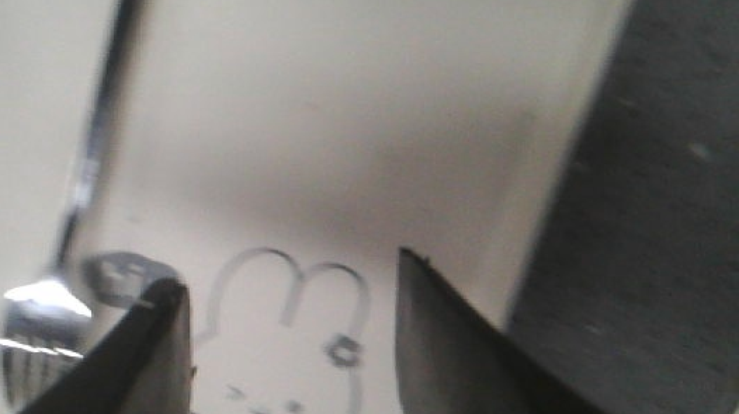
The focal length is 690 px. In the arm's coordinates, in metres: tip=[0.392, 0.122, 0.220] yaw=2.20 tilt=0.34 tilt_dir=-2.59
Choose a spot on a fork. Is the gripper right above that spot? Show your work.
Fork: pixel (47, 324)
Where the gripper would land: (290, 234)
Gap right in the image ~ -0.074 m
Gap up in the image ~ -0.024 m
Image right, in the arm's axes = (cos(yaw), sin(yaw)) = (cos(2.20), sin(2.20)) = (-0.589, 0.808)
Image up, in the arm's axes = (-sin(yaw), cos(yaw)) = (-0.808, -0.589)
Move = gap right * image right + gap up * image up = -0.074 * (-0.589, 0.808) + (-0.024) * (-0.808, -0.589) = (0.063, -0.046) m
Target = tip + move = (0.392, 0.122) + (0.063, -0.046) = (0.455, 0.076) m
Length of the move = sqrt(0.063**2 + (-0.046)**2) = 0.078 m
Lined up (within 0.02 m)? 0.078 >= 0.02, so no
